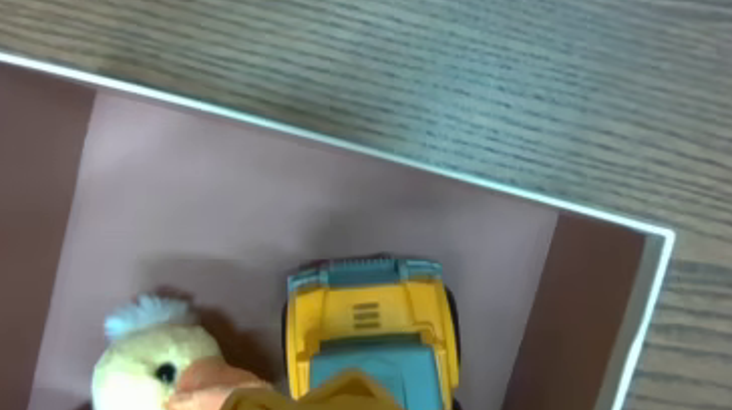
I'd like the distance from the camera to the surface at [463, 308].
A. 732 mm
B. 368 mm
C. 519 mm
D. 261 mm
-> D
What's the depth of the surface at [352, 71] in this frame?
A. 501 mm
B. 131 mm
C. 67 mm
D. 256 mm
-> D
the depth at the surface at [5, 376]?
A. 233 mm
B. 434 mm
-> A
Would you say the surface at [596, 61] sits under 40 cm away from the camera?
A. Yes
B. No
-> A
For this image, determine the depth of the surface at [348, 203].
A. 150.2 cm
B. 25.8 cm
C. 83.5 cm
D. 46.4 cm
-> B
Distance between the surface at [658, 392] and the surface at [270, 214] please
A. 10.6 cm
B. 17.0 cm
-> B
